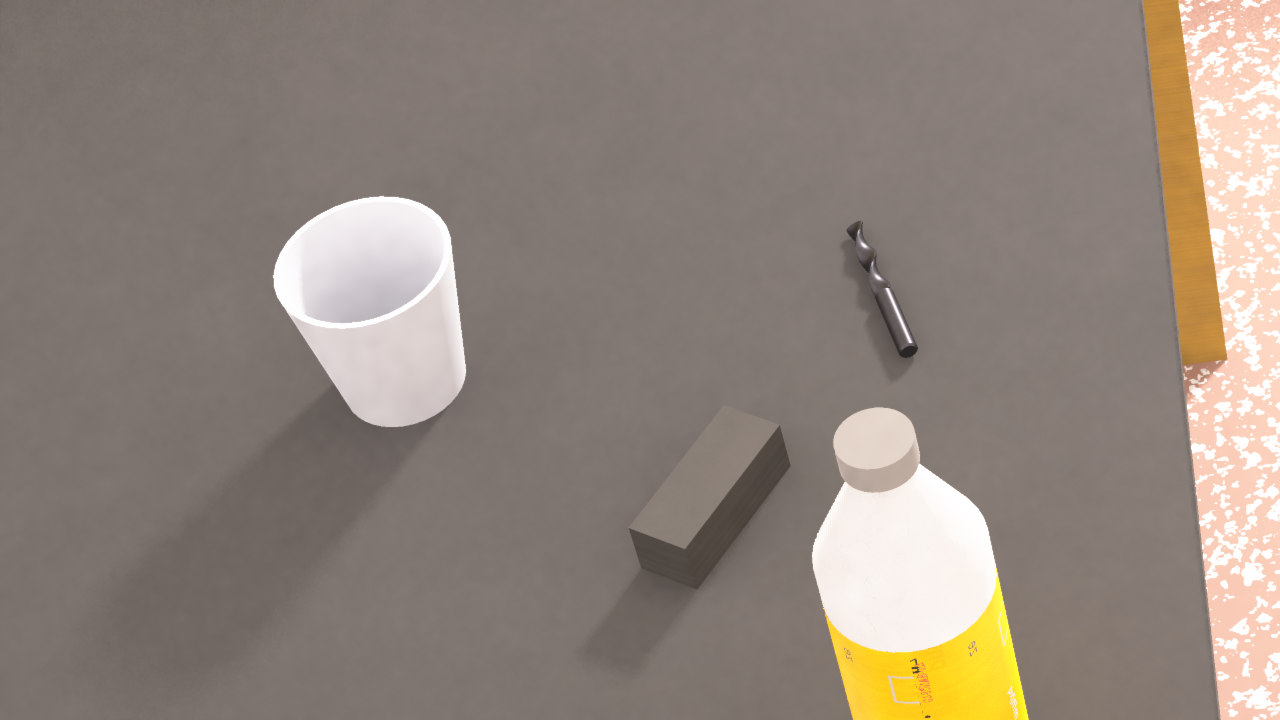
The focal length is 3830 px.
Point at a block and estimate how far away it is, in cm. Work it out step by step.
Location: (710, 497)
Edges: (652, 572), (767, 420)
Apparent size = sqrt((767 - 652)**2 + (572 - 420)**2) = 191 px
Actual size ~ 8.3 cm
Distance from the camera = focal length * actual size / apparent size = 3830 * 8.3 / 191 = 166.4 cm
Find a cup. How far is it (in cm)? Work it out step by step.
Location: (372, 281)
Edges: (328, 210), (452, 400)
Apparent size = sqrt((452 - 328)**2 + (400 - 210)**2) = 227 px
Actual size ~ 10.2 cm
Distance from the camera = focal length * actual size / apparent size = 3830 * 10.2 / 227 = 172.1 cm
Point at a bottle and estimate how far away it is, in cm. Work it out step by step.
Location: (911, 586)
Edges: (819, 591), (992, 554)
Apparent size = sqrt((992 - 819)**2 + (591 - 554)**2) = 177 px
Actual size ~ 6.6 cm
Distance from the camera = focal length * actual size / apparent size = 3830 * 6.6 / 177 = 142.8 cm
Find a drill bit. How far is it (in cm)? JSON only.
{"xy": [883, 294], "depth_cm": 172.0}
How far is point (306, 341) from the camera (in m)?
1.711
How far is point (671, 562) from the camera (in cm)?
163.0
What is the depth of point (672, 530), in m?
1.624
